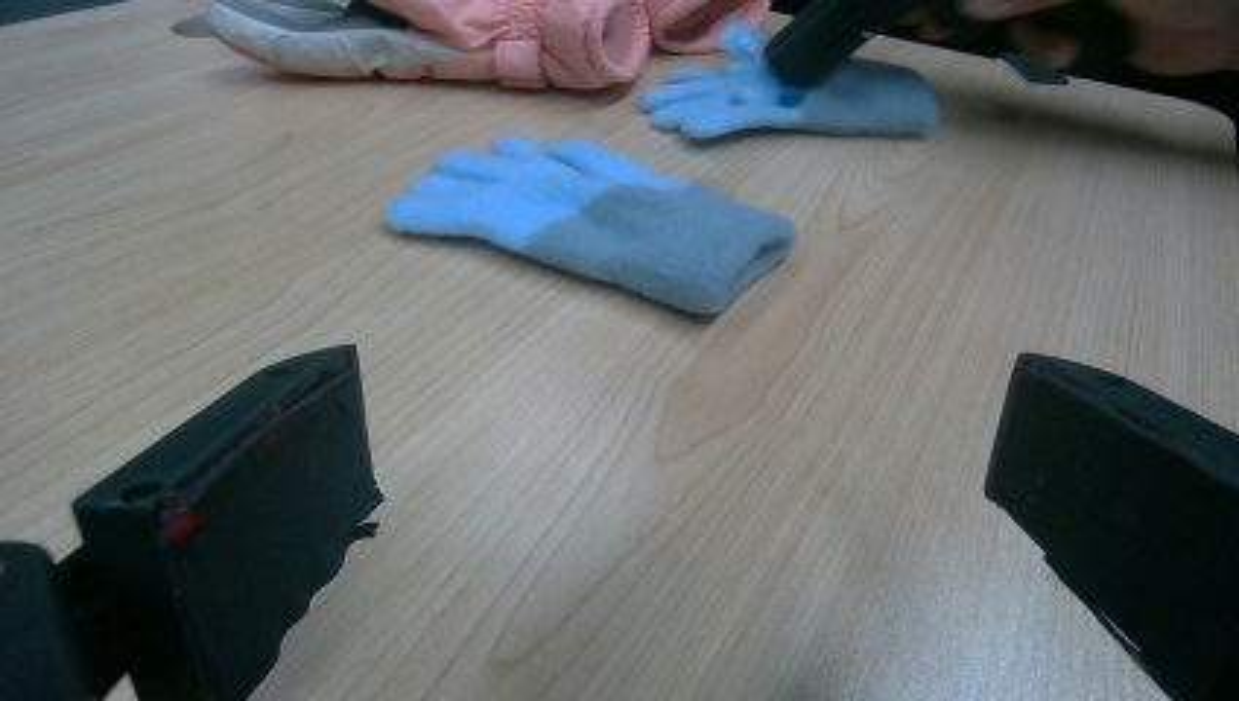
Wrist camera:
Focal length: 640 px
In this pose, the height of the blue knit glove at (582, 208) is 16 mm.
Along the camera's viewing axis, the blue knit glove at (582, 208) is 211 mm out.
